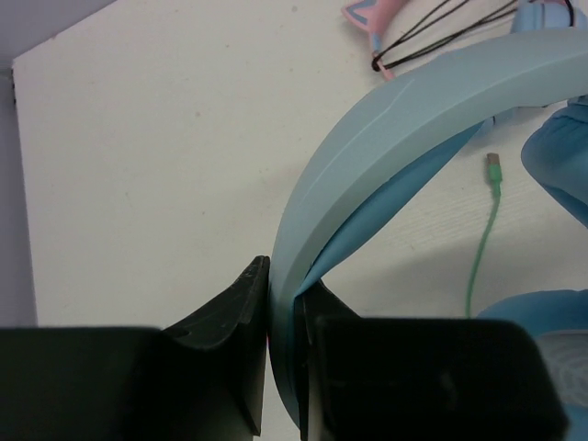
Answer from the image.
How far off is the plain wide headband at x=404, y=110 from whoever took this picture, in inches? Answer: 3.5 in from the camera.
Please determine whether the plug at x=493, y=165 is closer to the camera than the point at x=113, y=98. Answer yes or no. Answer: Yes.
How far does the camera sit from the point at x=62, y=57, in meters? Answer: That's 0.552 m.
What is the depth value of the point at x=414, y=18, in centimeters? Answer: About 39.4 cm.
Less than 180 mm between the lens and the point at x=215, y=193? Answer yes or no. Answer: No.
